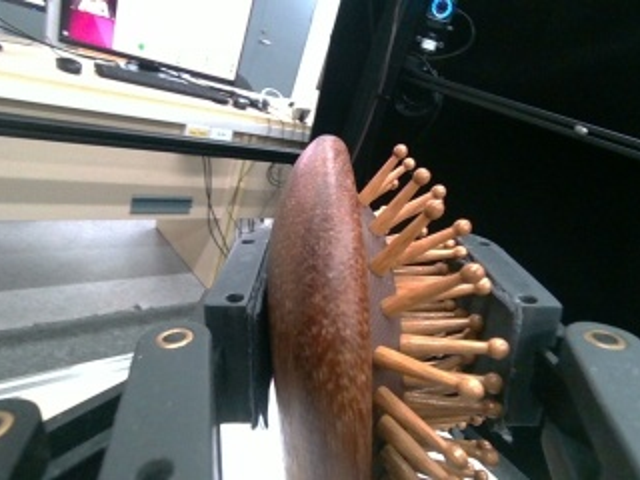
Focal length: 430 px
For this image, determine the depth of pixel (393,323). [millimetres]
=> 91mm.
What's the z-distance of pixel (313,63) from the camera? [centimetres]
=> 495.9cm.
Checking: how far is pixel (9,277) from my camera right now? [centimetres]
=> 146.2cm.
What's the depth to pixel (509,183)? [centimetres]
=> 121.9cm.
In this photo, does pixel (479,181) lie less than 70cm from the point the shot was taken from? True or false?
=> False.
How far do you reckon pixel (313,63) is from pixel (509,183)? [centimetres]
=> 422.8cm.
